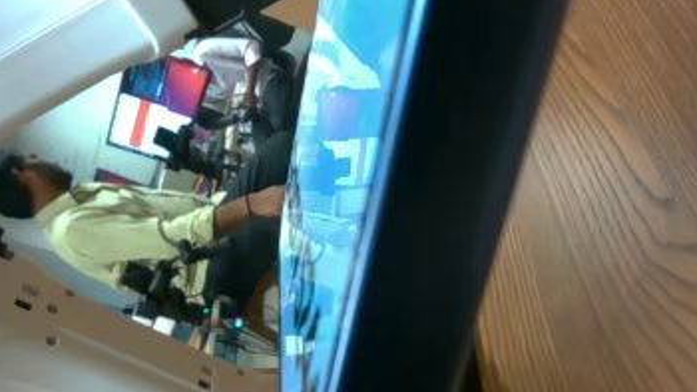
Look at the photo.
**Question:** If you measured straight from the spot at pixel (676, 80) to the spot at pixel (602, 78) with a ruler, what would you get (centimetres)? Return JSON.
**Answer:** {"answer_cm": 7.3}

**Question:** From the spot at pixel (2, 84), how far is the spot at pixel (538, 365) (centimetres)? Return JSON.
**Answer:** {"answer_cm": 36.3}

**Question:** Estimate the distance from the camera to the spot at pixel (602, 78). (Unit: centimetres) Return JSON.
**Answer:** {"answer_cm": 48.6}

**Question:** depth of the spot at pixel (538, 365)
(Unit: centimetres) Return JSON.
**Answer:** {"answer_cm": 43.7}

